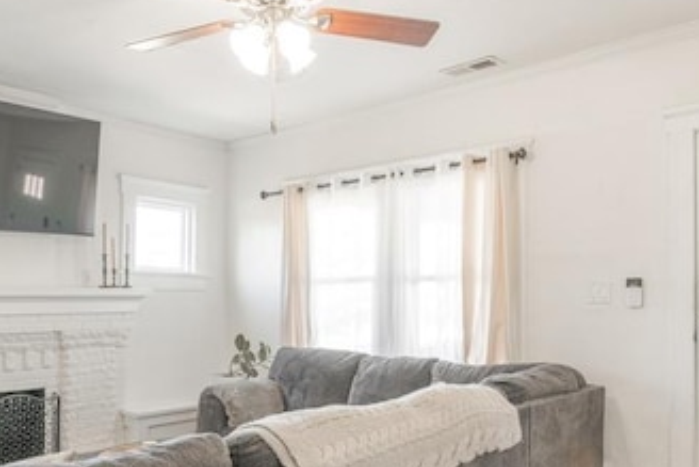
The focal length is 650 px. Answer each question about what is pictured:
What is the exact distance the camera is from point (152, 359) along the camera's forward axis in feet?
16.2

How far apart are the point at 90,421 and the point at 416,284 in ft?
8.09

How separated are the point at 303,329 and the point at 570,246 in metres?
2.06

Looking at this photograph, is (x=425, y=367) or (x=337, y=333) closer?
(x=425, y=367)

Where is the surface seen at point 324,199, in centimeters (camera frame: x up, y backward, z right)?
(25, -500, -20)

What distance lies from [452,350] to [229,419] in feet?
4.96

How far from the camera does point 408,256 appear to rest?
452 centimetres

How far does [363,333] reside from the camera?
4718mm

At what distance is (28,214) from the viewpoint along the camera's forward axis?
162 inches

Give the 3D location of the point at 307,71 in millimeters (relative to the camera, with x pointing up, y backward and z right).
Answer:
(978, -4042, -271)

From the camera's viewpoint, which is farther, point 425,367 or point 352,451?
point 425,367

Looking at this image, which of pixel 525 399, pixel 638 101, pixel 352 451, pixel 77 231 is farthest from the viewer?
pixel 77 231

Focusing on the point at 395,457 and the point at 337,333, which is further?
the point at 337,333

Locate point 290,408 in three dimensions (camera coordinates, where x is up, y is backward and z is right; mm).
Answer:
(-1219, -4370, -414)

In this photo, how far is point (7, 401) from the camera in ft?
12.6

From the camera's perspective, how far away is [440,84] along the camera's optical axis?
435 cm

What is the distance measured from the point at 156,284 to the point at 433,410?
3.40m

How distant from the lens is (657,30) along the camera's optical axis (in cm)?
363

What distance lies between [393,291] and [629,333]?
1527 mm

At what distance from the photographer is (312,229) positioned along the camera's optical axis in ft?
16.6

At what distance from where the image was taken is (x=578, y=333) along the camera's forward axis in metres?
3.80

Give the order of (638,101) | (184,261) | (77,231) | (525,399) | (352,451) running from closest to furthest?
(352,451) → (525,399) → (638,101) → (77,231) → (184,261)

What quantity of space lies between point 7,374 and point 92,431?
74cm
